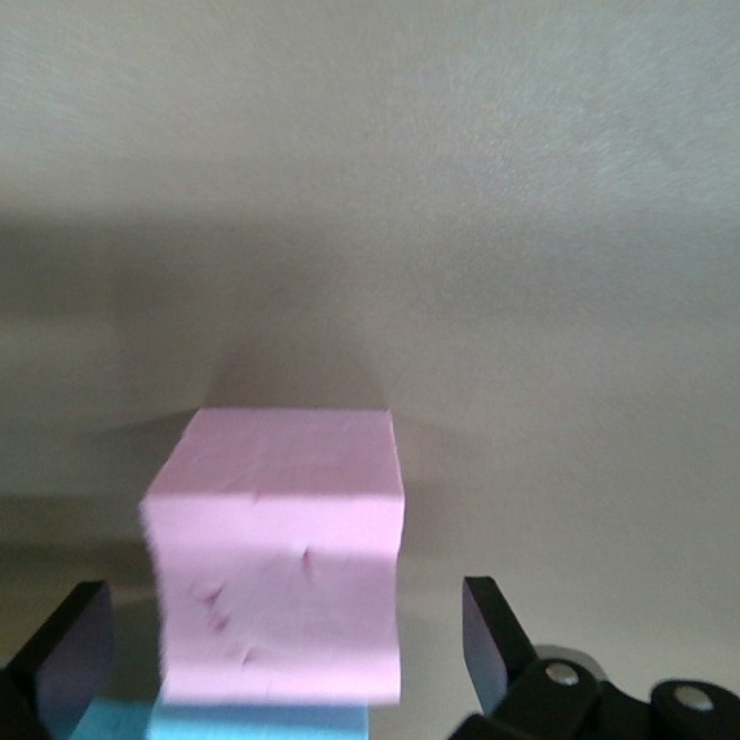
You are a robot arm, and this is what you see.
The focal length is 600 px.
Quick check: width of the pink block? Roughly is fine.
6 centimetres
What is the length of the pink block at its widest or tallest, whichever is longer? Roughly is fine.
8 centimetres
